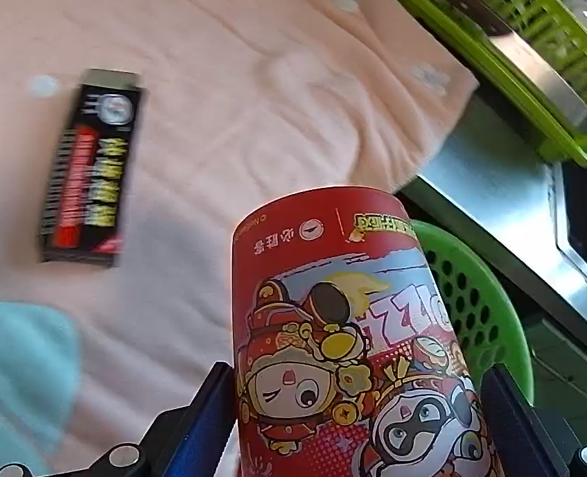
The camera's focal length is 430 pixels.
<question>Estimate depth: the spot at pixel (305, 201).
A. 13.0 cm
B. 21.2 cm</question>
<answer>A.</answer>
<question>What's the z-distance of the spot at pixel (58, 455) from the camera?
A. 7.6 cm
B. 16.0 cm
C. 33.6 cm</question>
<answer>B.</answer>
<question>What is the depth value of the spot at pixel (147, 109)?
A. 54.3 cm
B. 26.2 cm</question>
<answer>B.</answer>
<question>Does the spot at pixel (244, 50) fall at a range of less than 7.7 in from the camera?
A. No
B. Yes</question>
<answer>A.</answer>
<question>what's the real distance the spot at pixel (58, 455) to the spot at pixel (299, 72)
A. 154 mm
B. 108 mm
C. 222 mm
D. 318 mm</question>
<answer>D.</answer>
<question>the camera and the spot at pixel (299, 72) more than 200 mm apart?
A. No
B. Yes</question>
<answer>B.</answer>
